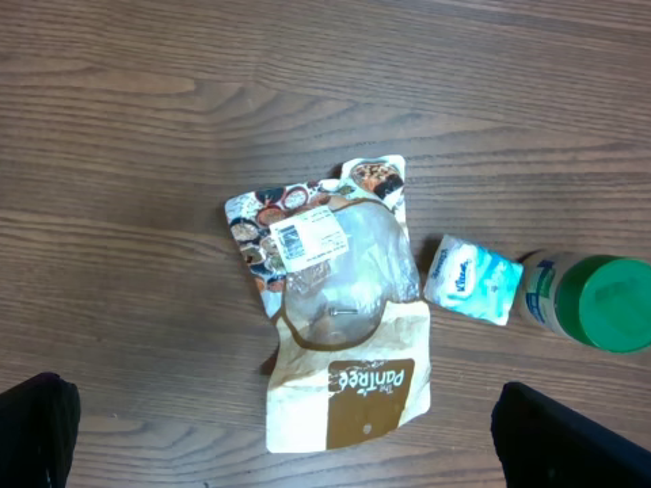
remaining end effector advance to the bottle (centimeters)	18
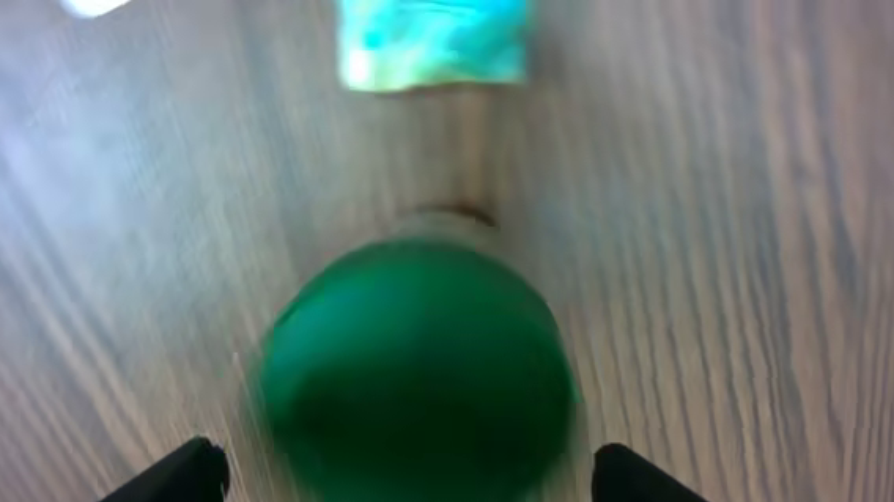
remaining end effector advance to the small teal packet (centimeters)	8
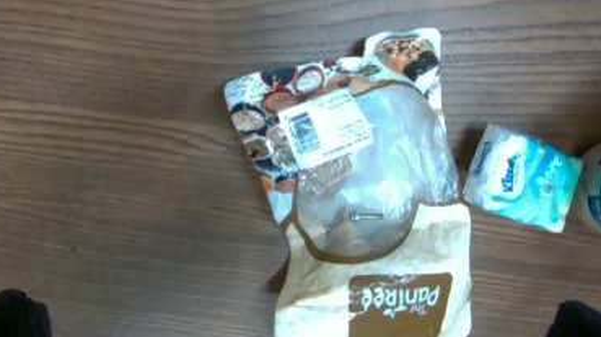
remaining end effector advance to the small barcode (centimeters)	21
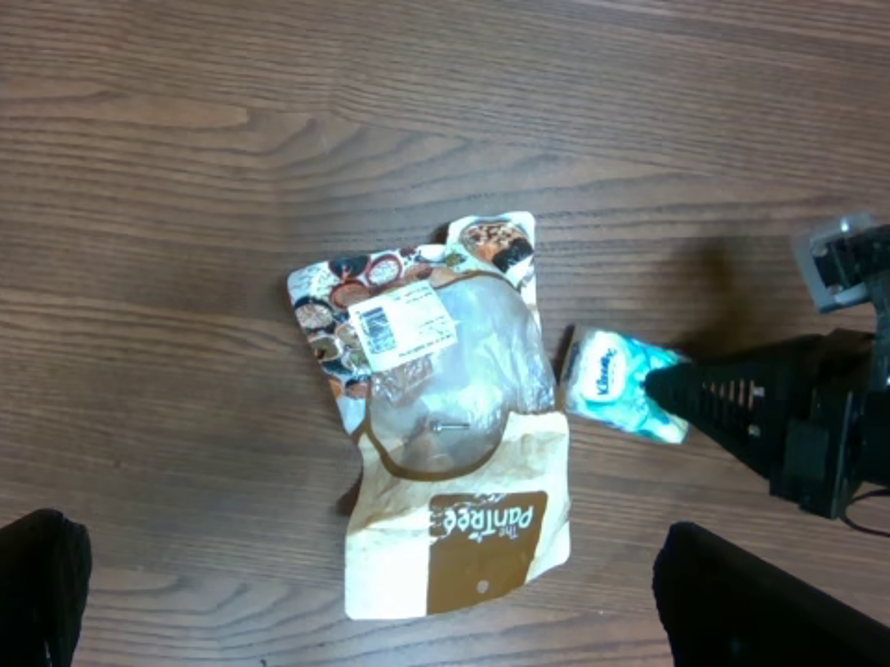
remaining end effector advance to the white label at column 405, row 325 (centimeters)	22
